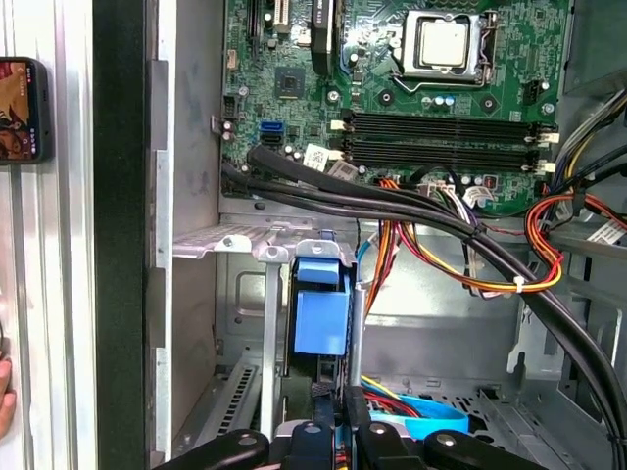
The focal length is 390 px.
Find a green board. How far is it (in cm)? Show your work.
Location: (532, 24)
Endpoints: (225, 82), (558, 82)
Size in the image = 558 − 225 = 333 px
True size ≈ 24.3 cm
Depth = focal length × true size ÷ size in the image = 390 × 24.3 ÷ 333 = 28.5 cm
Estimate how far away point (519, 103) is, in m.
0.281
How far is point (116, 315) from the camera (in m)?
0.143
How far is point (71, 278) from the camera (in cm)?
32.3
